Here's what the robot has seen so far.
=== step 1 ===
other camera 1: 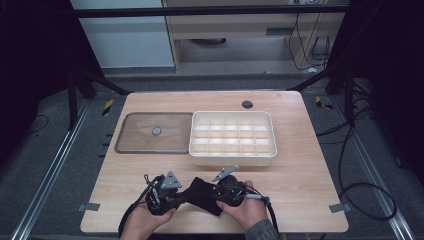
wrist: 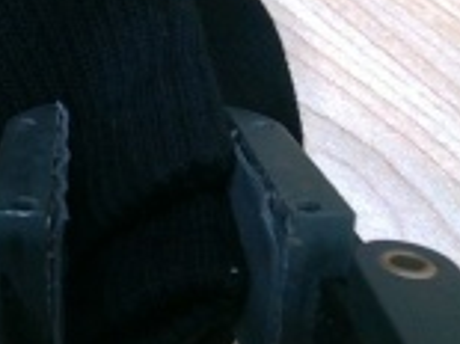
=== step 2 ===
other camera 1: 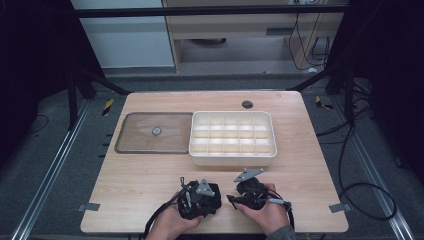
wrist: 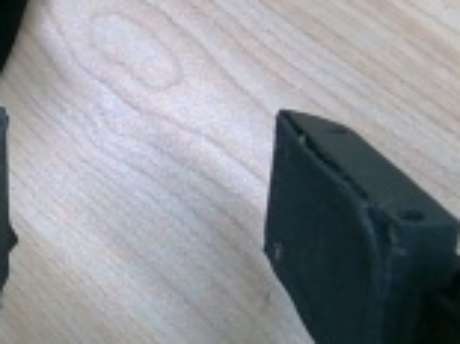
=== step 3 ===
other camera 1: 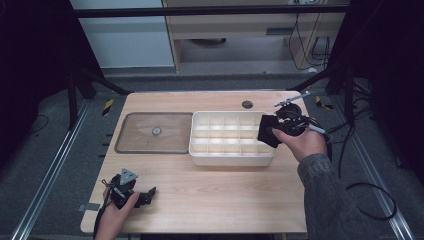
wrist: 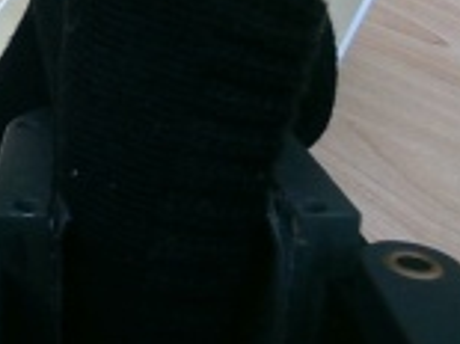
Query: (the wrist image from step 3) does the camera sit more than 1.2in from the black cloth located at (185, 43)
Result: yes
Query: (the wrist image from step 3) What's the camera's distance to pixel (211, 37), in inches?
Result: I'd estimate 2.8in.
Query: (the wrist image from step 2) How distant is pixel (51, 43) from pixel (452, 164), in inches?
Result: Somewhere around 3.5in.
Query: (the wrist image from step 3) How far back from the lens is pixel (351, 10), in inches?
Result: Close to 9.6in.
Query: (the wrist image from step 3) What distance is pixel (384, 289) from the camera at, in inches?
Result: 2.9in, roughly.
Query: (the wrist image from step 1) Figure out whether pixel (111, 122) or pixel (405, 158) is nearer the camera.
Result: Pixel (111, 122) is the nearer one.
